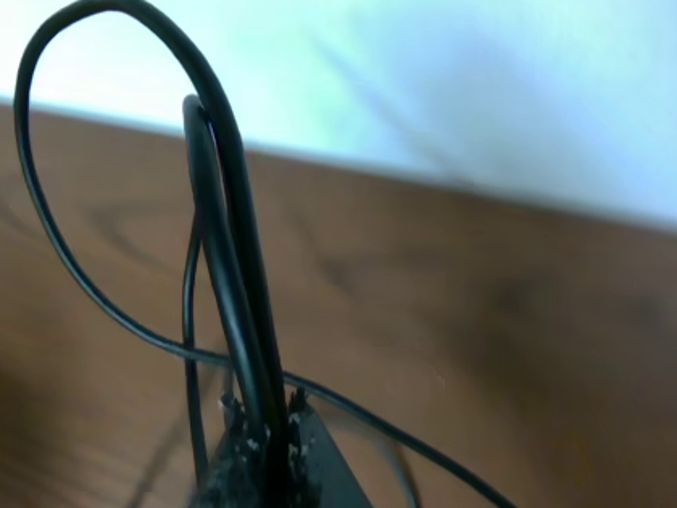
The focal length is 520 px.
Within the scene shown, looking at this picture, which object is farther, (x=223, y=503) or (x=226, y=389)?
(x=226, y=389)

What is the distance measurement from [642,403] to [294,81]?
334 millimetres

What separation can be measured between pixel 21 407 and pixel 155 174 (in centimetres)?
21.9

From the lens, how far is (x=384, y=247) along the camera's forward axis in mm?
432

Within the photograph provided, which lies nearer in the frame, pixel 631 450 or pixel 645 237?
pixel 631 450

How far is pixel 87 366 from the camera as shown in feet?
1.208

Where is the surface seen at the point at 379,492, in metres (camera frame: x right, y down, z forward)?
(0.026, 0.157, 0.348)

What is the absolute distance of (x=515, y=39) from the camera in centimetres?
32.8

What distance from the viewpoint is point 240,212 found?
91 millimetres

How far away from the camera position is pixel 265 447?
8.4 cm

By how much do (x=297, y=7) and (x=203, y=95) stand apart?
26.8 centimetres

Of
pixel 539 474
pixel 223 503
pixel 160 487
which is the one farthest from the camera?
pixel 539 474

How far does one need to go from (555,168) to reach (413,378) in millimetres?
190

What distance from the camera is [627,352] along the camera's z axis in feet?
1.334

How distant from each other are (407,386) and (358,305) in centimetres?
6.9

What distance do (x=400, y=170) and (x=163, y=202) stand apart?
0.670ft

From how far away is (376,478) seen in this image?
35.2cm

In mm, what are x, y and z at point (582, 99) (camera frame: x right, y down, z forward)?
(153, -98, 358)

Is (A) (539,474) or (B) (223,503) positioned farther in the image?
(A) (539,474)

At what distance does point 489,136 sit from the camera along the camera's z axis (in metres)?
0.402

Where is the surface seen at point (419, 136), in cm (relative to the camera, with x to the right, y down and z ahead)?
(6.0, -9.0, 41.5)

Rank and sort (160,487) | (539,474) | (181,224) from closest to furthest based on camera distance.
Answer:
(160,487) → (539,474) → (181,224)

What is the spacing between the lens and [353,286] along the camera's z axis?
0.415 meters
